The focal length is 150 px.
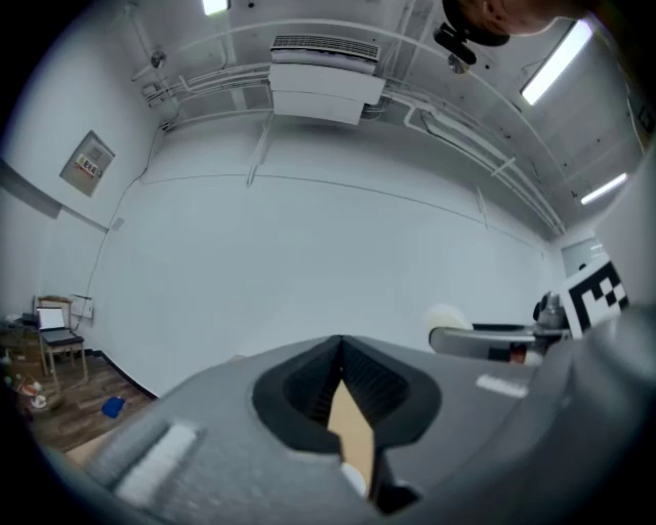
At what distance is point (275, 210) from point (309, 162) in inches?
22.52

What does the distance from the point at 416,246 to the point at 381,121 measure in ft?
5.077

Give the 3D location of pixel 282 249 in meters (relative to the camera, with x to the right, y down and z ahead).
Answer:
(-0.321, -0.079, 0.992)

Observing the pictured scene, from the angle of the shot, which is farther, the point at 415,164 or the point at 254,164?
the point at 415,164

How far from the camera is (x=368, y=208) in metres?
1.155

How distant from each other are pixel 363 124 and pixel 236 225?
1.812m

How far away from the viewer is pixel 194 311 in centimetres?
79.7

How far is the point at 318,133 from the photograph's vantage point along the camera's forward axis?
52.43 inches

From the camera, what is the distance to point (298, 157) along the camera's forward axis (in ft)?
4.004

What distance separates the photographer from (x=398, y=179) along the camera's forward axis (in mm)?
1302

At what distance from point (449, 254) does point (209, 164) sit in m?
2.317

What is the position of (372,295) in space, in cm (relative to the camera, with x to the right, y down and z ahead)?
(27.8, 22.9, 100.0)

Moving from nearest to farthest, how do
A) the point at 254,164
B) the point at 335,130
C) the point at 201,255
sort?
1. the point at 201,255
2. the point at 254,164
3. the point at 335,130

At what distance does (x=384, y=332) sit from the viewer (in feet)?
3.132

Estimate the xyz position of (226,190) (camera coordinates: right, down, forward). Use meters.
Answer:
(-0.841, -0.574, 1.036)

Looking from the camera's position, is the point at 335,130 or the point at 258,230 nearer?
the point at 258,230

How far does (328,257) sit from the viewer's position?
1.020 m

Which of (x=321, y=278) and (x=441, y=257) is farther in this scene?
(x=441, y=257)

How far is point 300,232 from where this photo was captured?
1036mm

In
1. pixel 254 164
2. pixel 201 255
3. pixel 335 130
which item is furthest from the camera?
pixel 335 130

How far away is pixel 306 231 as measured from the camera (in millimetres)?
1044

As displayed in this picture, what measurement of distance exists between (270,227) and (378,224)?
0.796 metres

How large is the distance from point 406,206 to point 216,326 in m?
1.689
